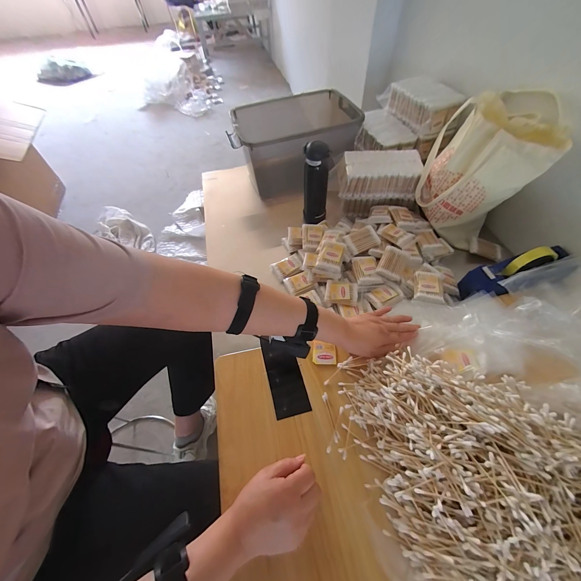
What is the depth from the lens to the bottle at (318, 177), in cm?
73.9
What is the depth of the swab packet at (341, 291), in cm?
62.0
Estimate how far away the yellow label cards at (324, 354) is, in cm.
50.8
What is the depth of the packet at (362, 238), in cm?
66.1
